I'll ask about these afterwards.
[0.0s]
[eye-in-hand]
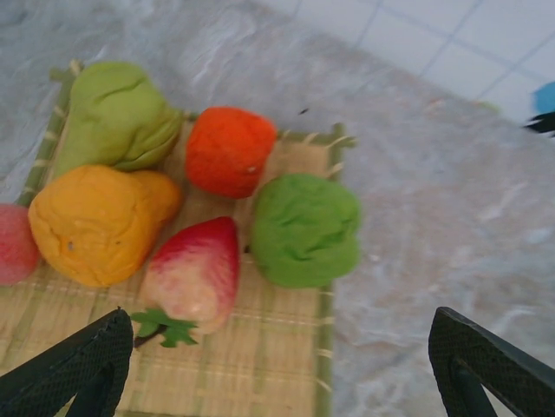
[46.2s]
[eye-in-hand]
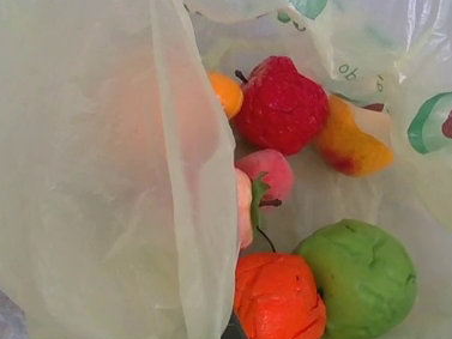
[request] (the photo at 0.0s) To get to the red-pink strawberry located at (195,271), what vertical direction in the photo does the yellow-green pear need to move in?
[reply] Down
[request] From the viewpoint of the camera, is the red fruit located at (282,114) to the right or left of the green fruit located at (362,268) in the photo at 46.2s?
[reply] Left
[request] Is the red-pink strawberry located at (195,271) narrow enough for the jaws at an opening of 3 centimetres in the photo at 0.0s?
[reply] Nope
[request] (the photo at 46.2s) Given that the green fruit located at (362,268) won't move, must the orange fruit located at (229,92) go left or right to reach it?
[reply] Right
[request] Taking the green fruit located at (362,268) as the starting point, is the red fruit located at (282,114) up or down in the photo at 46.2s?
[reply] Up
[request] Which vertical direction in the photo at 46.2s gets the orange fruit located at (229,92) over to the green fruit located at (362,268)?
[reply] Down
